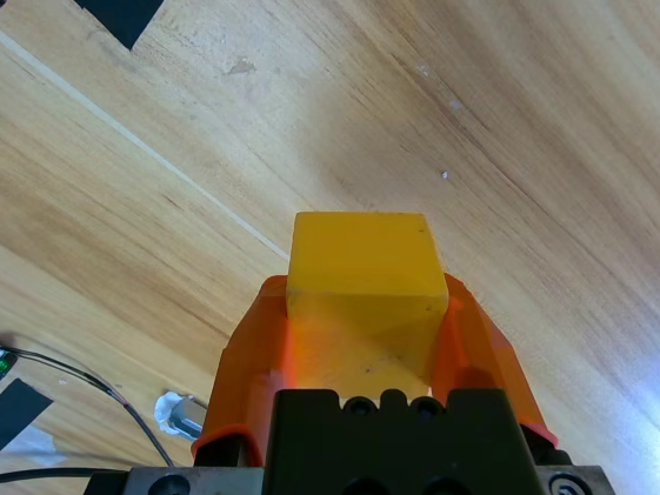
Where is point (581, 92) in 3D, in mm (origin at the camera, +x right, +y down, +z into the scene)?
(100, -62, 181)

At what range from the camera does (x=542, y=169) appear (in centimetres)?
19.7

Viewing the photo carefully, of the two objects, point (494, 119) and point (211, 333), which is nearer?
point (494, 119)

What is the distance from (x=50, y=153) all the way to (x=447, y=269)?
186 mm

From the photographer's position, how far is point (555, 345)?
0.245 m

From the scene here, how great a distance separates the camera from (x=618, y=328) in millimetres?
239

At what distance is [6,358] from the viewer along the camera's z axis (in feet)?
0.815

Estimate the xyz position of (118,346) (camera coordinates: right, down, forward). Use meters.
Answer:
(-0.117, 0.055, 0.254)

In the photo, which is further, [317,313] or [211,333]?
[211,333]

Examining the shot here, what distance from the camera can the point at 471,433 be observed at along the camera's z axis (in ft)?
0.237

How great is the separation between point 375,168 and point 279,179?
42 mm

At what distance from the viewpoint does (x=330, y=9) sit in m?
0.170

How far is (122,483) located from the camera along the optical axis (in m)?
0.079

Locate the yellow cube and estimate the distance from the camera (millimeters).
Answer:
(366, 271), 124 millimeters

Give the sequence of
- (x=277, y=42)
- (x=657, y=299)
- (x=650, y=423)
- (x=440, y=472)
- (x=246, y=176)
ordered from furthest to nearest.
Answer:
1. (x=650, y=423)
2. (x=657, y=299)
3. (x=246, y=176)
4. (x=277, y=42)
5. (x=440, y=472)

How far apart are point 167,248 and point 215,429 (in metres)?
0.149

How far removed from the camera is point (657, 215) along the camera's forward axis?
206 mm

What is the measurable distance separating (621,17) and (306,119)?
0.123 m
